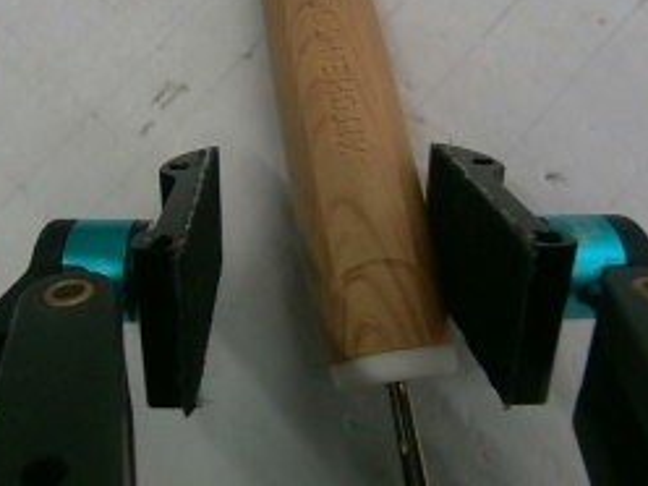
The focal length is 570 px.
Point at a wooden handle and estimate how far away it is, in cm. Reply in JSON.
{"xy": [348, 155], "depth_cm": 9.9}
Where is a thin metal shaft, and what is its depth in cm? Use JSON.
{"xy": [411, 453], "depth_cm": 8.3}
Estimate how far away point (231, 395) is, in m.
0.11
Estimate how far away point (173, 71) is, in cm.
13.5
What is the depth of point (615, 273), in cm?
6.6
